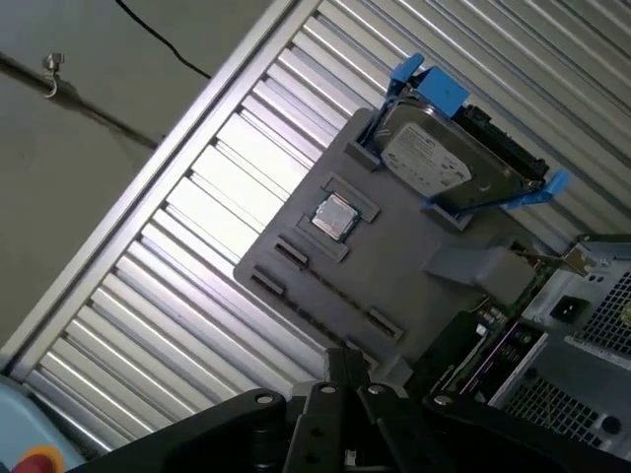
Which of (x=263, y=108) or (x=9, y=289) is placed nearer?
(x=263, y=108)

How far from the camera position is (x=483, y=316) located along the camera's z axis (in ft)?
1.029

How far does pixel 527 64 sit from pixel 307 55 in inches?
8.59

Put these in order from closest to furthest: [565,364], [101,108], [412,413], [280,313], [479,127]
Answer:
[412,413] < [479,127] < [565,364] < [280,313] < [101,108]

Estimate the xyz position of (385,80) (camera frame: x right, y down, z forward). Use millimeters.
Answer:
(67, -157, 378)

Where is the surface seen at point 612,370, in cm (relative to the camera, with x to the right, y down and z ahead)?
(19.3, 8.4, 25.1)

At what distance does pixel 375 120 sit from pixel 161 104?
1032mm

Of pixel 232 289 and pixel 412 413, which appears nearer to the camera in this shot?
pixel 412 413

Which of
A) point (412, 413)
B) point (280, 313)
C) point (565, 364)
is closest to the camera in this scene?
point (412, 413)

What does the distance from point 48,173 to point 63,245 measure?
0.217m

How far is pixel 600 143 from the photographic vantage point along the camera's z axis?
1.258ft

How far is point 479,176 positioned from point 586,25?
266 mm

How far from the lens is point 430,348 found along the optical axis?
1.139 feet

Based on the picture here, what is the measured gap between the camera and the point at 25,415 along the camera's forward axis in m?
0.344

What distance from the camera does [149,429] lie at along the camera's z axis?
14.88 inches

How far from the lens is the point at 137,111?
114.1 centimetres

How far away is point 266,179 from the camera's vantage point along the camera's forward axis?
0.377 metres

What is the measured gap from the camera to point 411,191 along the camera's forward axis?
0.371 metres

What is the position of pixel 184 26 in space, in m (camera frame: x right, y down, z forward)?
(-0.385, -0.630, 1.130)

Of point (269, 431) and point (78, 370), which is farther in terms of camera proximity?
point (78, 370)

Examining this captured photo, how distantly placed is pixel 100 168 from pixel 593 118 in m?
1.197

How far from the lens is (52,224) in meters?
1.145

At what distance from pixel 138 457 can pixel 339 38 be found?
38.8cm
